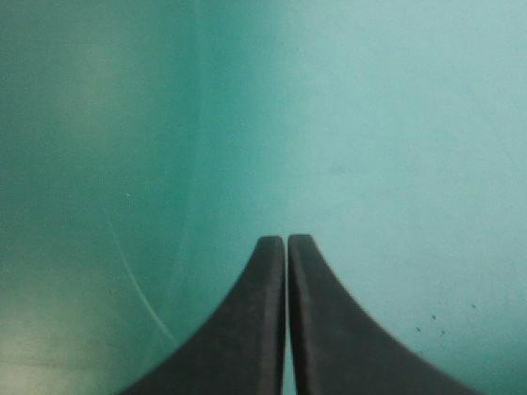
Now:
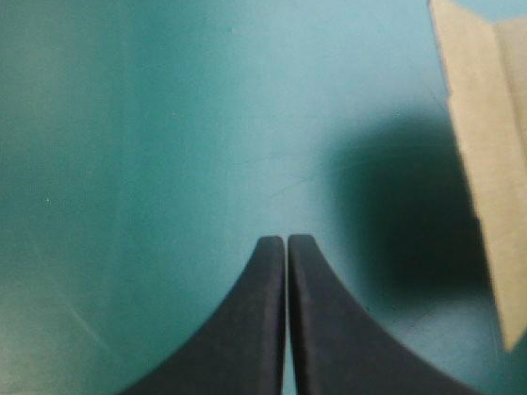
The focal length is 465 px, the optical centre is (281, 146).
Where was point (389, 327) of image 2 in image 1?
[436, 345]
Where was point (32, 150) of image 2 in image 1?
[117, 148]
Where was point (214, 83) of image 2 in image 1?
[282, 98]
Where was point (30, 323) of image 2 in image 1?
[105, 306]
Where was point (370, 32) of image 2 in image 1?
[432, 59]
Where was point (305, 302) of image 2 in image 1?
on the gripper
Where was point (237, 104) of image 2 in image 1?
[301, 119]
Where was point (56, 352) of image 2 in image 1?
[126, 335]
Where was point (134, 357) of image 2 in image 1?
hidden
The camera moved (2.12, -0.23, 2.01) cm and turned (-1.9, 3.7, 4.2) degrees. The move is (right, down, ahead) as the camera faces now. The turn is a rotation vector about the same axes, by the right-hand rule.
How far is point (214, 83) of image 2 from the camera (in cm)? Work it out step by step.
Same point in image 1: (282, 98)
Lens distortion: small
Without the rotation = (282, 98) rotated by (1.9, -3.7, -4.2) degrees = (248, 83)
Parallax in x = 248 - 214 = 34 px
Pixels from centre = 248 - 281 = -33 px
Depth = (focal length · move right - pixels from centre · move ahead) / parallax = (465 · 2.12 - (-33) · 2.01) / 34 = (985.8 - (-66.33)) / 34 = 1052.13 / 34 = 30.9 cm
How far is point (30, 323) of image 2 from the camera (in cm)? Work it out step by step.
Same point in image 1: (105, 306)
Lens distortion: small
Without the rotation = (105, 306) rotated by (1.9, -3.7, -4.2) degrees = (84, 307)
Parallax in x = 84 - 30 = 54 px
Pixels from centre = 84 - 281 = -197 px
Depth = (focal length · move right - pixels from centre · move ahead) / parallax = (465 · 2.12 - (-197) · 2.01) / 54 = (985.8 - (-395.97)) / 54 = 1381.77 / 54 = 25.6 cm
